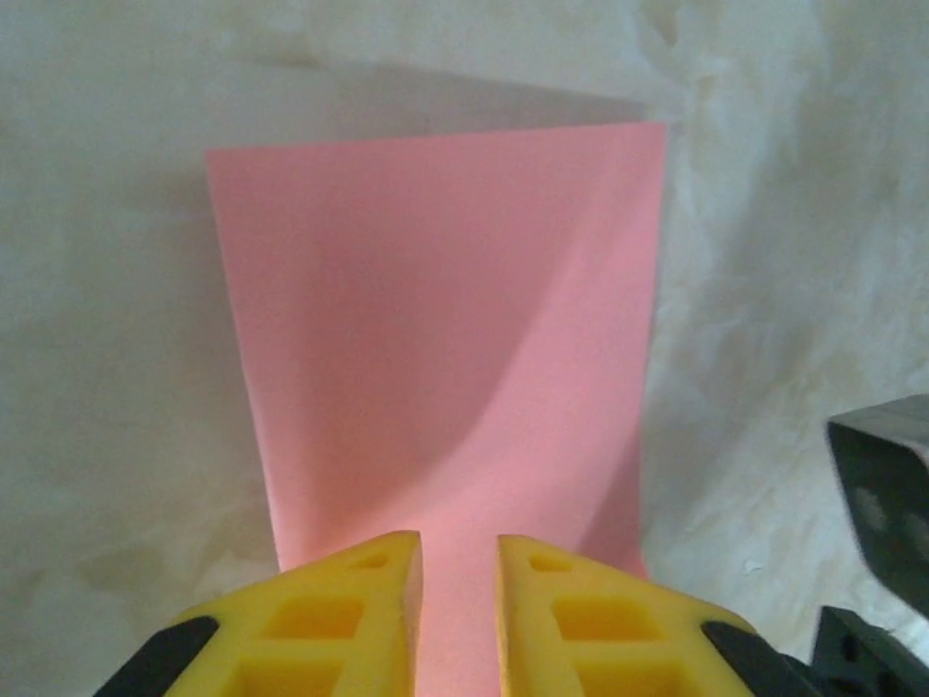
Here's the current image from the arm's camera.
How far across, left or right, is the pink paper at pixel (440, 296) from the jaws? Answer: Left: 0.4 centimetres
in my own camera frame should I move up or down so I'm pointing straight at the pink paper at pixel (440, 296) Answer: Up
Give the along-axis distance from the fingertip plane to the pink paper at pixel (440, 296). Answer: About 2.7 centimetres
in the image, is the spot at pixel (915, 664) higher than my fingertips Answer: No
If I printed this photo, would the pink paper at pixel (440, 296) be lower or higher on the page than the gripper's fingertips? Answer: Higher
